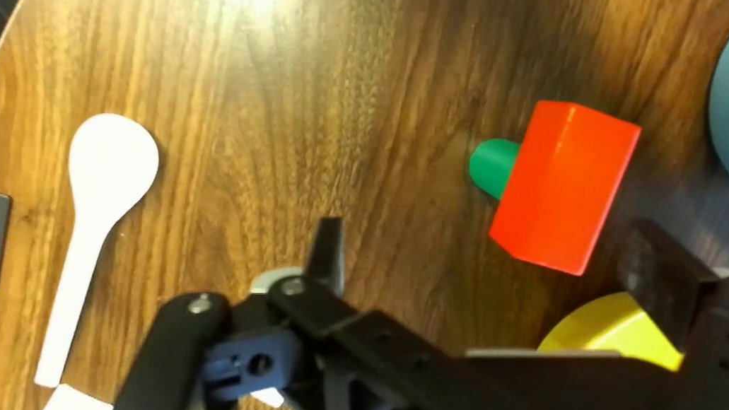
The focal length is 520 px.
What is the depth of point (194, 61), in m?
0.245
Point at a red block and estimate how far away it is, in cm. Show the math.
Pixel: (579, 143)
Opposite edges: (534, 263), (591, 109)
Size in the image = √((591 − 534)² + (263 − 109)²) = 164 px
Real size ≈ 6.0 cm
Distance = focal length × real size ÷ size in the image = 520 × 6.0 ÷ 164 = 19.0 cm
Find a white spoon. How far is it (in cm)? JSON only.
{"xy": [114, 155], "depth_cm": 24.1}
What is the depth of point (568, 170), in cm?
18.9
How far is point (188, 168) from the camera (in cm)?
25.5
